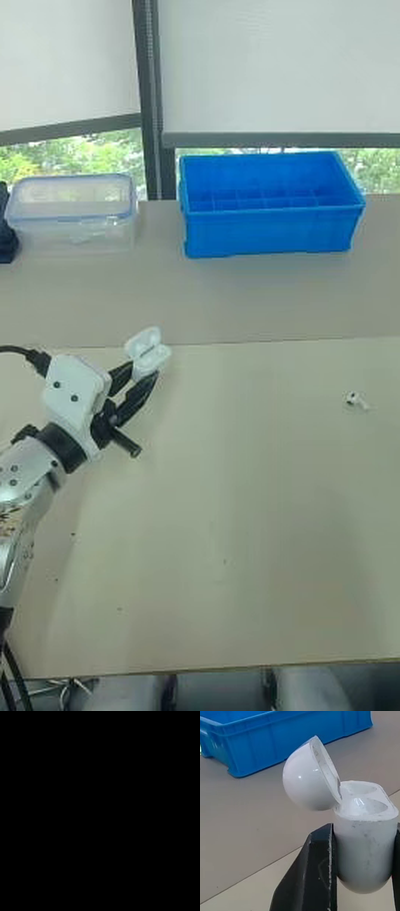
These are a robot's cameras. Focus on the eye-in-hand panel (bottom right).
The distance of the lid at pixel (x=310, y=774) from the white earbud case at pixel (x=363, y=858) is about 3 cm.
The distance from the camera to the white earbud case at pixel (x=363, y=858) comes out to 8 cm.
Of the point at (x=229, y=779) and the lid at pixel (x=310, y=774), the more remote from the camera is the point at (x=229, y=779).
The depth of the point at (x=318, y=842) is 8 cm.
